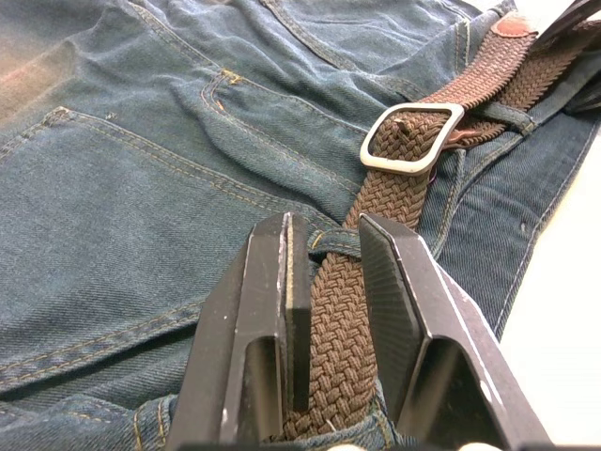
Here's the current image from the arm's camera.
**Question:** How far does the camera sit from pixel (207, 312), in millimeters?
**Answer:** Roughly 66 mm from the viewpoint.

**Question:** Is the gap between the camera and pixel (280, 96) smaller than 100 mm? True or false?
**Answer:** false

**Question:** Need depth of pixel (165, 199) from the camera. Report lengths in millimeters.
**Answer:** Estimated at 197 mm.

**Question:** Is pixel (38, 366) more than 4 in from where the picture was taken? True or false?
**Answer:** true

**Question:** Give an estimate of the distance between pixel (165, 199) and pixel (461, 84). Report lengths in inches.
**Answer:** About 7.5 in, straight-line.

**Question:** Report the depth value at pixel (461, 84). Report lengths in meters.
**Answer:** Maybe 0.228 m.

